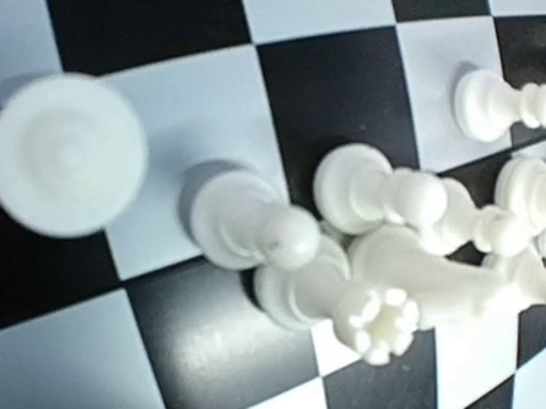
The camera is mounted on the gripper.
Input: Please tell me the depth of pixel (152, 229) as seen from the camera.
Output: 3.1 inches
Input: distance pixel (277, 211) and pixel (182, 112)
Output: 1.0 inches
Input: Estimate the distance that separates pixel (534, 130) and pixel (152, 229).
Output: 3.9 inches
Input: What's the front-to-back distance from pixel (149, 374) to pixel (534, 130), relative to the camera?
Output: 1.5 inches
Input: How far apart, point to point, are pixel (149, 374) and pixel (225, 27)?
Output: 2.4 inches
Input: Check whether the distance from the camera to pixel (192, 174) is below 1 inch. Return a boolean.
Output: False
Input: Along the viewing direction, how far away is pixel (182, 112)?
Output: 3.1 inches
